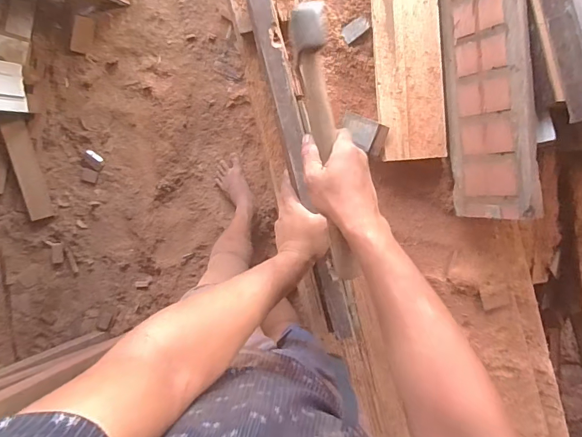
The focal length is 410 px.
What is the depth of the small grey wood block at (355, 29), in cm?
72.1
